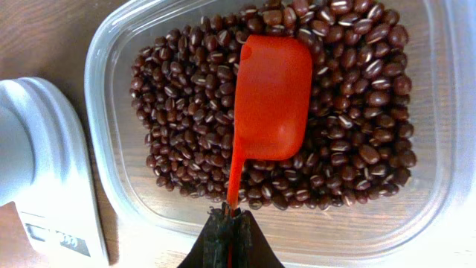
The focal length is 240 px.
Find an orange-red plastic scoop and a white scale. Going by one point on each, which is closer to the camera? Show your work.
Orange-red plastic scoop: pixel (275, 73), depth ≈ 10.1 cm
White scale: pixel (47, 182), depth ≈ 24.0 cm
Comparison: 10.1 < 24.0
Answer: orange-red plastic scoop
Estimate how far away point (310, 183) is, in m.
0.11
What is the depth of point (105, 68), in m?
0.13
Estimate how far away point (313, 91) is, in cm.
10.9
